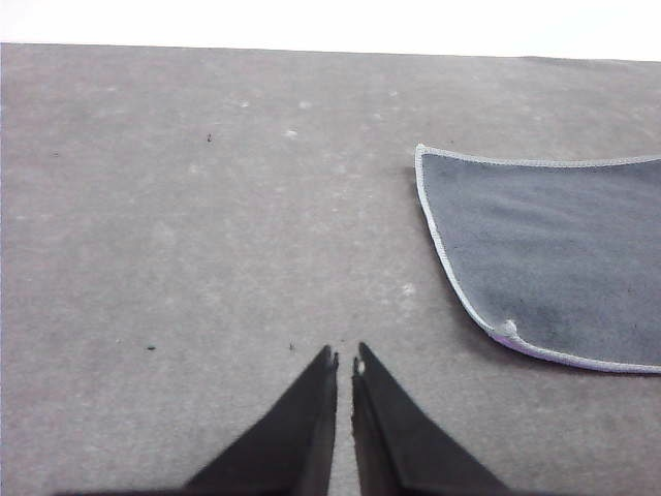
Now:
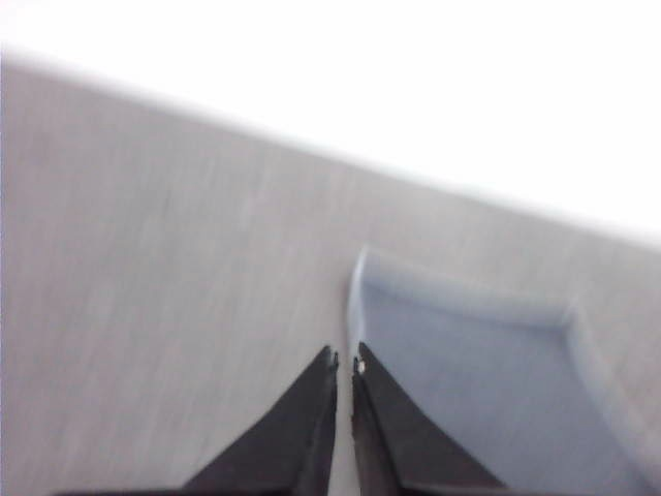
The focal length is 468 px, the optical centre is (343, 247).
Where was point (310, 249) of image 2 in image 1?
[363, 152]
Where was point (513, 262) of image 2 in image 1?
[602, 117]
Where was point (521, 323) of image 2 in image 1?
[622, 180]
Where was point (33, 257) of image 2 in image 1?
[87, 216]
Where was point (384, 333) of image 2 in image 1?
[461, 219]
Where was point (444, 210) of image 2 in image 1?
[508, 79]
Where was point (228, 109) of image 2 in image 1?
[250, 31]
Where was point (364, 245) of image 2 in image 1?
[421, 135]
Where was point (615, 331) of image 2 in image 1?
out of view
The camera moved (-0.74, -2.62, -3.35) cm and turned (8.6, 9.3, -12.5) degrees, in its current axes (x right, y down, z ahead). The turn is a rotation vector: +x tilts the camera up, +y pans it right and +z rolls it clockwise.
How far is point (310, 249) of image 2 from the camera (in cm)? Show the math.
Match in image 1: (363, 152)
Lens distortion: small
With the camera's turn undone = (363, 152) rotated by (-8.6, -9.3, 12.5) degrees = (300, 221)
Shift in y = 221 − 249 = -28 px
Pixels from centre = 221 − 247 = -26 px
Depth = (focal length × move down − pixels from centre × move ahead) ÷ shift = (468 × (-2.62) − (-26) × (-3.35)) ÷ (-28) = (-1226.16 − 87.1) ÷ (-28) = -1313.26 ÷ (-28) = 46.9 cm
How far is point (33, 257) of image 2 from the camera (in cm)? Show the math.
Match in image 1: (87, 216)
Lens distortion: small
With the camera's turn undone = (87, 216) rotated by (-8.6, -9.3, 12.5) degrees = (-12, 217)
Shift in x = -12 − 33 = -45 px
Pixels from centre = -12 − 343 = -355 px
Depth = (focal length × move right − pixels from centre × move ahead) ÷ shift = (468 × (-0.74) − (-355) × (-3.35)) ÷ (-45) = (-346.32 − 1189.25) ÷ (-45) = -1535.57 ÷ (-45) = 34.1 cm
